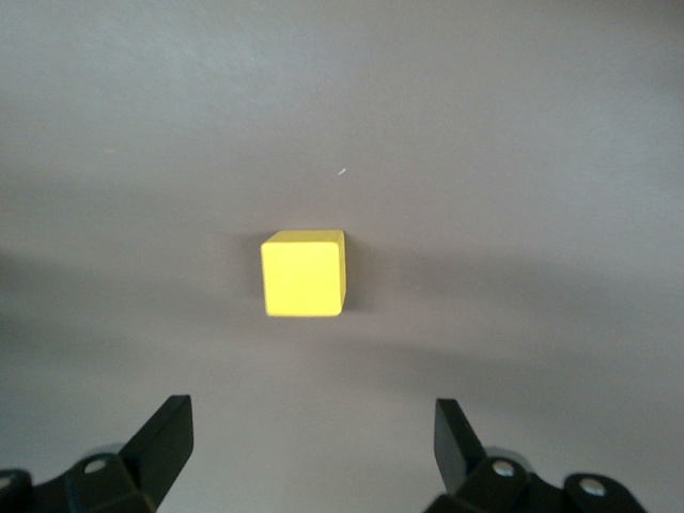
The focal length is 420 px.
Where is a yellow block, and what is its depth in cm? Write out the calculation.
Location: (302, 261)
Endpoints: (263, 273), (344, 273)
Size in the image = 344 − 263 = 81 px
Real size ≈ 5.1 cm
Depth = focal length × real size / size in the image = 420 × 5.1 / 81 = 26.4 cm
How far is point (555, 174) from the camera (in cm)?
28.6
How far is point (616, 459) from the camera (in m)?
0.333
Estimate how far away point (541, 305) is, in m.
0.308
